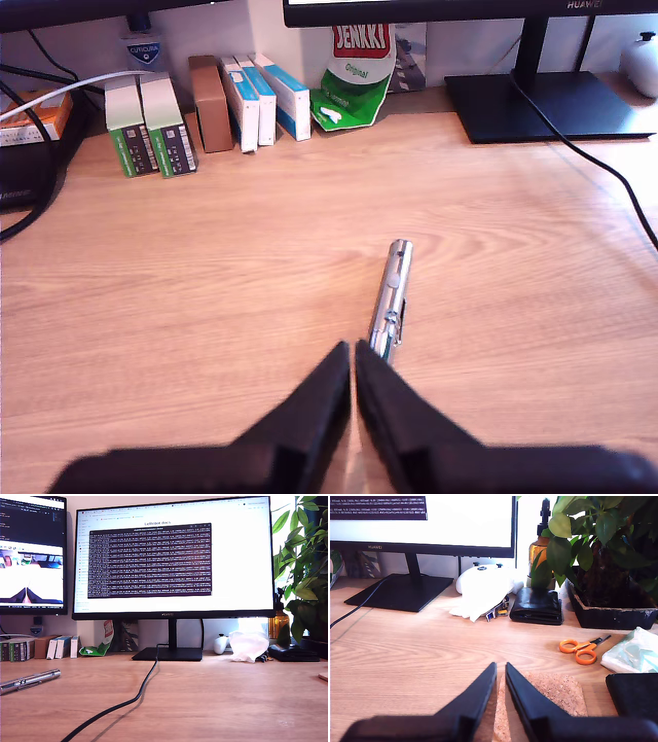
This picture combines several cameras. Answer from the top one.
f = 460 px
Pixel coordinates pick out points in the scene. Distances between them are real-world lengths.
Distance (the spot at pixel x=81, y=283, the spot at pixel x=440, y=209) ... 27.7 cm.
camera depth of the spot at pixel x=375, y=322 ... 27.9 cm.
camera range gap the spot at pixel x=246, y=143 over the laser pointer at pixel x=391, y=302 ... 18.4 cm.
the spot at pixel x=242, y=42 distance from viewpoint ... 55.5 cm.
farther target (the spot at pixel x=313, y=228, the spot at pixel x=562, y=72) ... The spot at pixel x=562, y=72.
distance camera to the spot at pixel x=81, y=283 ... 32.8 cm.
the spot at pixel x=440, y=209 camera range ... 38.5 cm.
